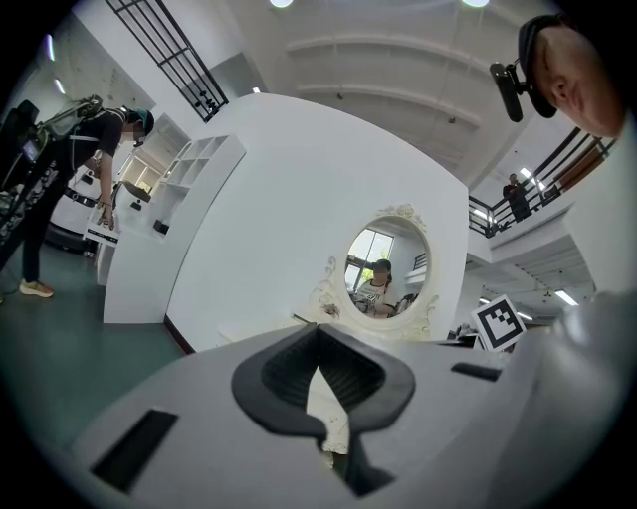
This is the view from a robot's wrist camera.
Is the spot at <193, 279> nearer the camera than the spot at <457, 254> is?
Answer:
No
Is the spot at <442, 189> nearer the camera than the spot at <206, 243> is?
Answer:
Yes
Is the spot at <402, 123> nearer the camera than the spot at <285, 137> is?
Answer:
No
Tell me the distance between the camera and the spot at <392, 185>.
Answer:
912 mm
The spot at <193, 279> from the spot at <402, 123>, distance?
Answer:
6540 mm
what is distance between the spot at <442, 189> and the spot at <392, 185>
Answer:
387 mm
